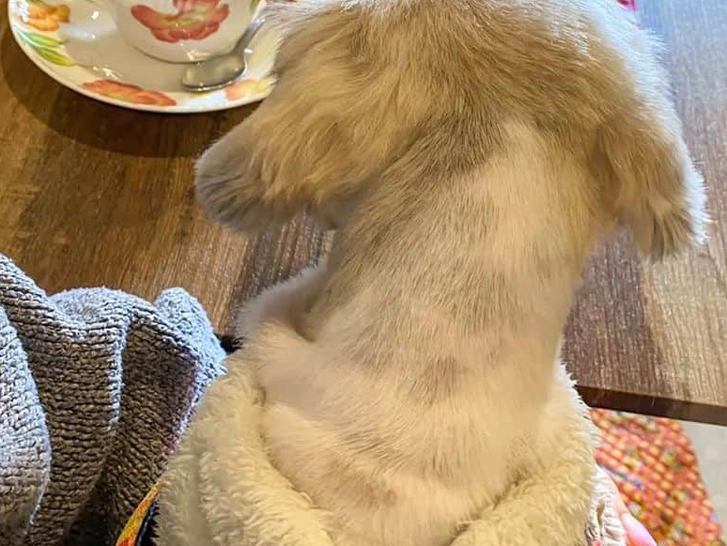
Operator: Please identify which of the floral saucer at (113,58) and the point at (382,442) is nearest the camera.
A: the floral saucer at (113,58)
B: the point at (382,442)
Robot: B
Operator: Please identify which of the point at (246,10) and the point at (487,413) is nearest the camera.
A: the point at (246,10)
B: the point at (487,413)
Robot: B
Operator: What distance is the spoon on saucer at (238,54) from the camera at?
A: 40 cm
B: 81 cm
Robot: B
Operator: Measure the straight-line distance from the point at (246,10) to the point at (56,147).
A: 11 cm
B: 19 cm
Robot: A
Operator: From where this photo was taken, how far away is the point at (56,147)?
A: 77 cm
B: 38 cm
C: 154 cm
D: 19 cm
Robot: A
